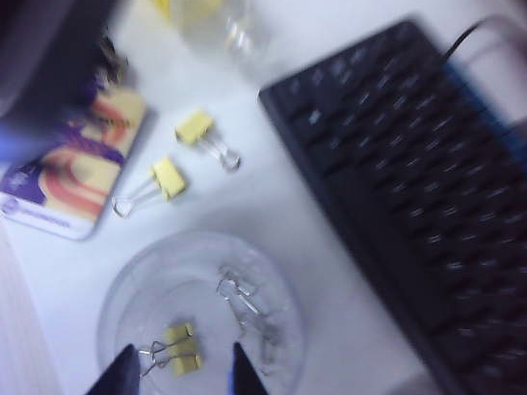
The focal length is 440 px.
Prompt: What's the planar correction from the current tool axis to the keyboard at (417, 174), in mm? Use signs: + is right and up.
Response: [131, -69]

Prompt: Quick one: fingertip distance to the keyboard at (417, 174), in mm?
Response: 243

